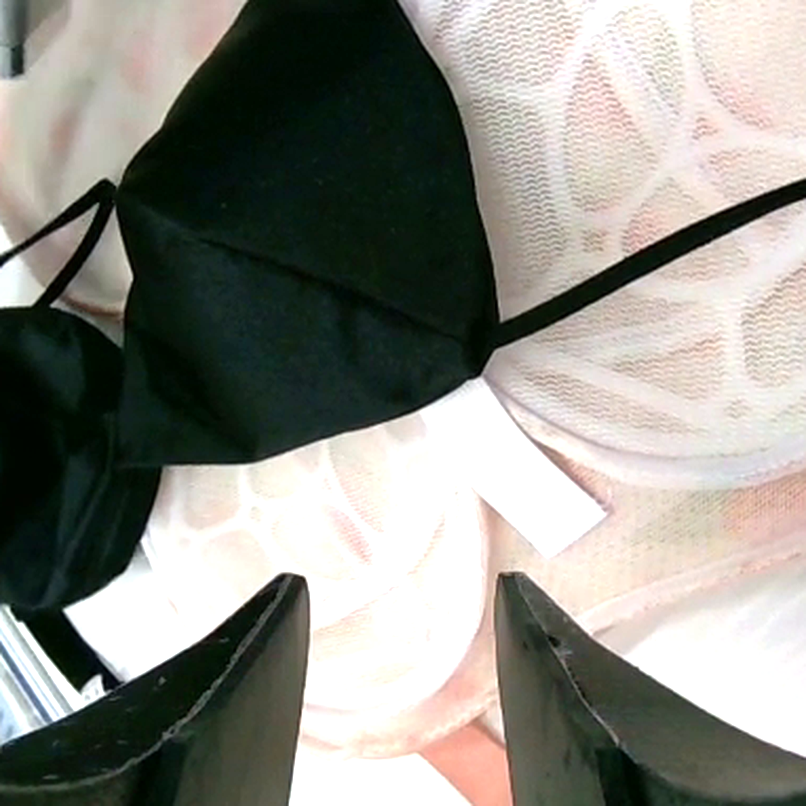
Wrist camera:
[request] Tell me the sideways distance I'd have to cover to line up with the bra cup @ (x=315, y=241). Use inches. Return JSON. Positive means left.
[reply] {"left_in": 0.8}
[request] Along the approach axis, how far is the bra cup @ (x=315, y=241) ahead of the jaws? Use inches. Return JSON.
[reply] {"result_in": 3.5}
